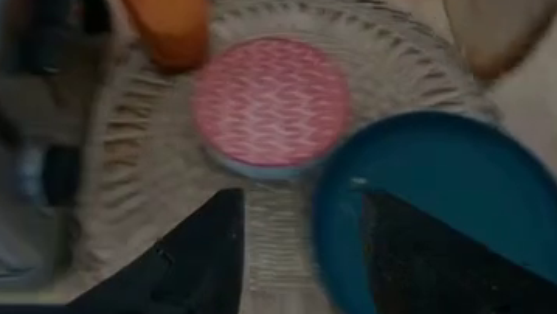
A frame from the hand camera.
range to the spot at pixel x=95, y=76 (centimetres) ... 44.2
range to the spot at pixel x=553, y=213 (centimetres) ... 38.6
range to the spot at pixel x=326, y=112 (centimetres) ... 37.9
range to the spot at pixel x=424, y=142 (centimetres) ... 41.1
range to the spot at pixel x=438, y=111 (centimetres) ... 45.3
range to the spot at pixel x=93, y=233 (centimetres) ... 39.2
